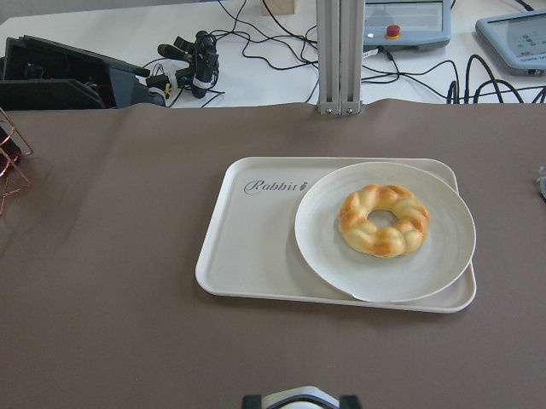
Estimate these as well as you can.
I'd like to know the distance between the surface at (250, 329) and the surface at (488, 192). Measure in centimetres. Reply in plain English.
A straight line from the surface at (250, 329) to the surface at (488, 192) would be 33.6 centimetres long.
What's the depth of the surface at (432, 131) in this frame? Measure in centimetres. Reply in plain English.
From the viewpoint of this photo, the surface at (432, 131) is 57.7 centimetres away.
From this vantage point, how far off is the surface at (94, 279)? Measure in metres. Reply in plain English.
In this image, the depth of the surface at (94, 279) is roughly 0.487 metres.
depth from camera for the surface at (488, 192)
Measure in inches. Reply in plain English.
From the lens, the surface at (488, 192) is about 19.5 inches away.
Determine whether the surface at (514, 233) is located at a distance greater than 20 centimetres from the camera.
Yes
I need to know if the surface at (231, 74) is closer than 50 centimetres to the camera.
No
